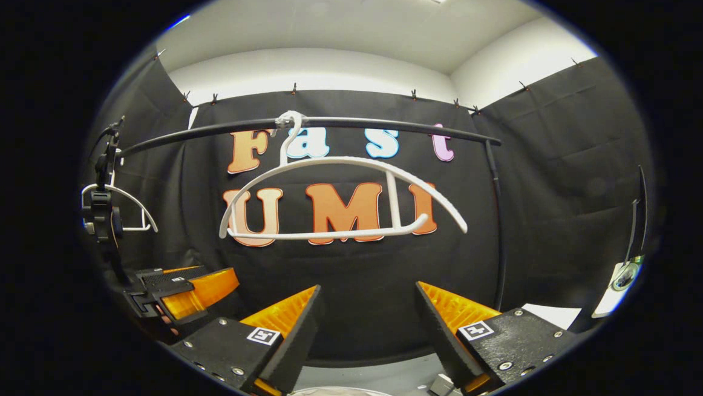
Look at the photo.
(1) Please report the distance between the lens and the point at <265, 146>. I need it in cm. Roughly is fine.
Solution: It's roughly 92 cm from the lens.
(2) So how far is the point at <265, 146> from the point at <350, 188> in cm? Roughly is fine.
Solution: Around 53 cm.
(3) Give me the difference in range between the point at <378, 63> and the point at <350, 188>, the first being farther. I need it in cm. Roughly is fine.
Solution: By about 70 cm.
